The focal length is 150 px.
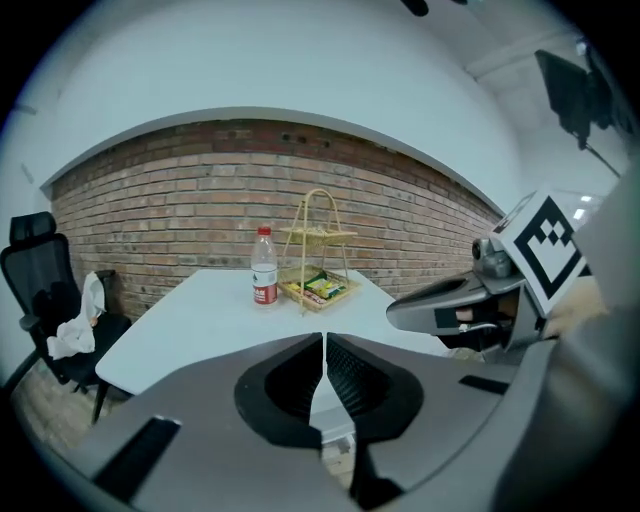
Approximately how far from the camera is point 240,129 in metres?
0.497

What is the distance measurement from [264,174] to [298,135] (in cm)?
23.8

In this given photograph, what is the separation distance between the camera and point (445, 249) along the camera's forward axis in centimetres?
98.6

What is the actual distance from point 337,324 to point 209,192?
72.2cm

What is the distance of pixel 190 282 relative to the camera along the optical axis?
18.54 inches

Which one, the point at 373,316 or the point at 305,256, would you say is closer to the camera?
the point at 373,316

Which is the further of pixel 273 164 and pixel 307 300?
pixel 273 164

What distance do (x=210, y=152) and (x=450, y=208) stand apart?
150.0cm

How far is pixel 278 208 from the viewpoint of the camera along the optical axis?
638 mm

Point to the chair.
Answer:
[40,291]

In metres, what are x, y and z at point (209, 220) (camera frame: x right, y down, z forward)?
(-0.499, -0.169, 0.571)

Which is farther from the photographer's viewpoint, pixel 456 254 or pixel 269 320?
pixel 456 254

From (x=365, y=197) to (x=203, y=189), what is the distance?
30.06 inches

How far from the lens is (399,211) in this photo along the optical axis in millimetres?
792

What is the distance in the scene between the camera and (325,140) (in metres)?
0.600

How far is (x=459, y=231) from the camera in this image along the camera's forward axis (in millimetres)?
986

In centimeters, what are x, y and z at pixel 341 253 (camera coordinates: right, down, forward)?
(10.0, -2.6, 77.2)

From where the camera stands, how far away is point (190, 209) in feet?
1.751
